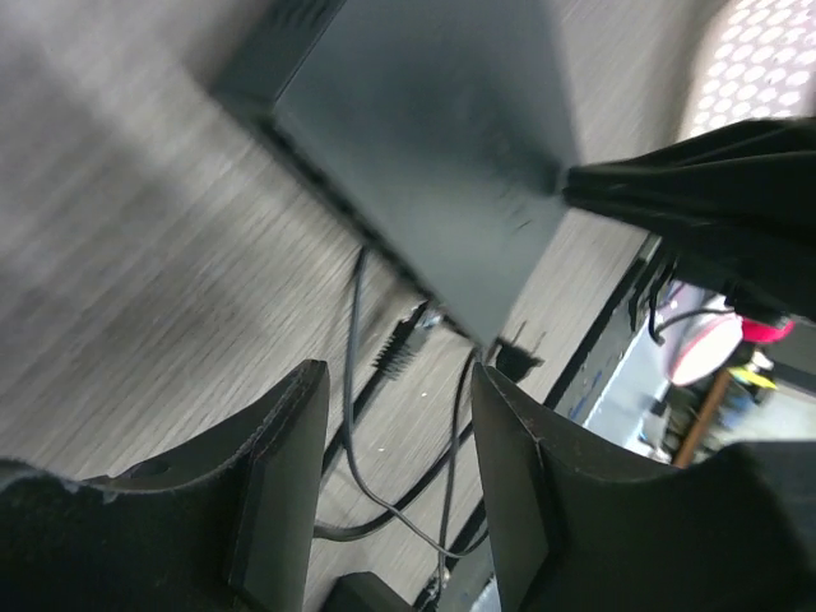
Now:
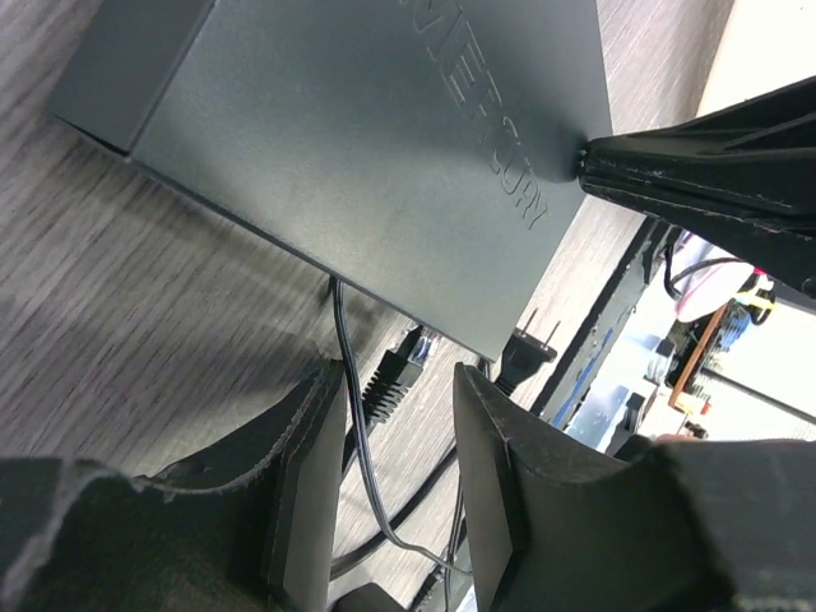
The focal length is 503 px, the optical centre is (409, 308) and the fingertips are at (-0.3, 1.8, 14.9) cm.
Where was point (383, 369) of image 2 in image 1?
[396, 334]
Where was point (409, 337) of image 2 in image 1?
[419, 310]
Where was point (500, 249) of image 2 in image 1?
[493, 241]
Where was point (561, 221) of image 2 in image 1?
[544, 229]
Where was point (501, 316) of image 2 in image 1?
[493, 300]
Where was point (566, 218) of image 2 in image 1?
[549, 231]
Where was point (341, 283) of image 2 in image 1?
[367, 258]
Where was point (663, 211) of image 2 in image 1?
[626, 216]
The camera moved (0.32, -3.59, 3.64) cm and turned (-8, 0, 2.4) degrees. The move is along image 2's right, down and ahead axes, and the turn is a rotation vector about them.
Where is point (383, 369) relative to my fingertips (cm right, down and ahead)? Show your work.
In image 1: (396, 334)
Lens distortion: small
Corrected for the turn = (396, 334) rotated by (8, 0, -2.4) degrees = (396, 264)
Shift in y = 264 - 369 = -105 px
Pixels from centre = 264 - 308 = -44 px
Depth = (focal length · move down - pixels from centre · move ahead) / shift = (503 · (-3.59) - (-44) · 3.64) / (-105) = (-1805.77 - (-160.16)) / (-105) = -1645.61 / (-105) = 15.7 cm
Right of the camera = (x - centre x) · depth / focal length = (383 - 409) · 15.7 / 503 = -0.8 cm
Down from the camera = (y - centre y) · depth / focal length = (369 - 308) · 15.7 / 503 = 1.9 cm
From the fingertips = (right, down, depth) - fingertips = (-0.8, 1.9, 15.7) - (-0.3, 1.8, 14.9) = (-0.5, 0.1, 0.8) cm
If I closed now, would that point be between the fingertips? yes
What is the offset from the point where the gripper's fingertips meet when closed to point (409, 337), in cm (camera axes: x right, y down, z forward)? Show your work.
In image 1: (419, 310)
Lens distortion: small
Corrected for the turn = (419, 310) rotated by (8, 0, -2.4) degrees = (418, 239)
Shift in y = 239 - 337 = -98 px
Pixels from centre = 239 - 308 = -69 px
Depth = (focal length · move down - pixels from centre · move ahead) / shift = (503 · (-3.59) - (-69) · 3.64) / (-98) = (-1805.77 - (-251.16)) / (-98) = -1554.61 / (-98) = 15.9 cm
Right of the camera = (x - centre x) · depth / focal length = (409 - 409) · 15.9 / 503 = 0.0 cm
Down from the camera = (y - centre y) · depth / focal length = (337 - 308) · 15.9 / 503 = 0.9 cm
From the fingertips = (right, down, depth) - fingertips = (0.0, 0.9, 15.9) - (-0.3, 1.8, 14.9) = (0.3, -0.9, 1.0) cm
If I closed now, would that point be between the fingertips? maybe
